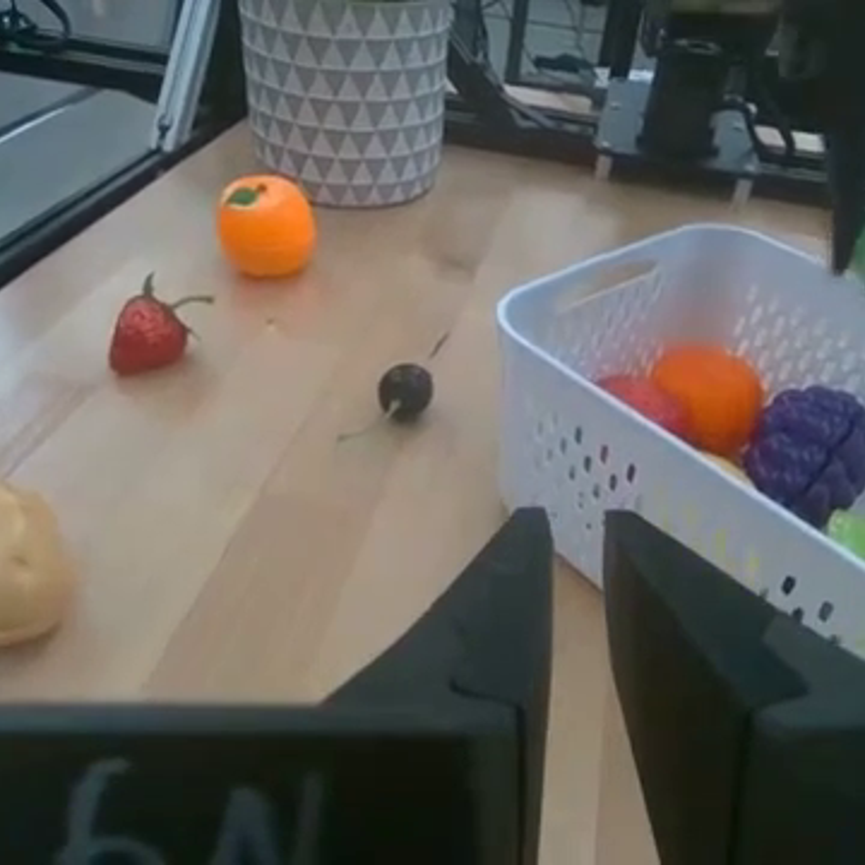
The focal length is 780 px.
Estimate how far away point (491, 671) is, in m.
0.063
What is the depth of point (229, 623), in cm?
25.9
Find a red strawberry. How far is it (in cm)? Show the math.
Position in the image: (150, 332)
Opposite edges: (121, 312), (185, 346)
Span in the image = sqrt((185 - 121)^2 + (346 - 312)^2) = 72 px
Real span: about 3.1 cm
Depth = focal length * real span / span in the image = 780 * 3.1 / 72 = 33.6 cm
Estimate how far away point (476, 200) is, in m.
0.553
